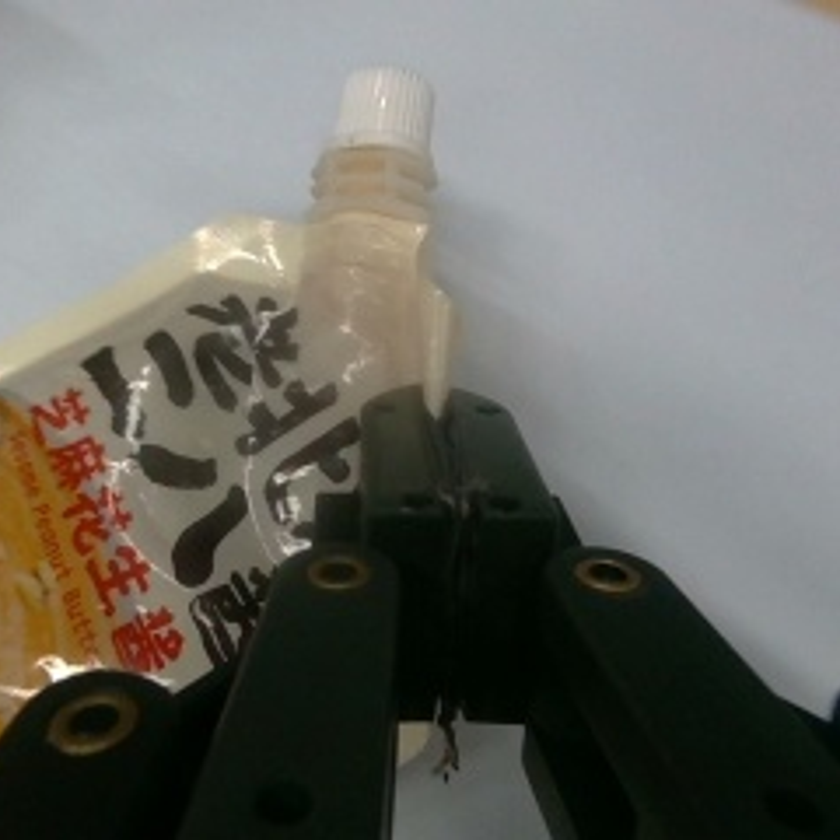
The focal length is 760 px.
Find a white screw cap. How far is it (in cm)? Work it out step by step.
Position in the image: (386, 106)
Endpoints: (341, 102), (431, 118)
Size in the image = √((431 - 341)² + (118 - 102)²) = 91 px
Actual size ≈ 1.8 cm
Distance = focal length × actual size / size in the image = 760 × 1.8 / 91 = 15.0 cm
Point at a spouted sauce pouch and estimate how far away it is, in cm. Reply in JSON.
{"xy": [15, 579], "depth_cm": 11.0}
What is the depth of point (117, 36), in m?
0.196
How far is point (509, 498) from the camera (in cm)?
8.1
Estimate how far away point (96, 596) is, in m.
0.110
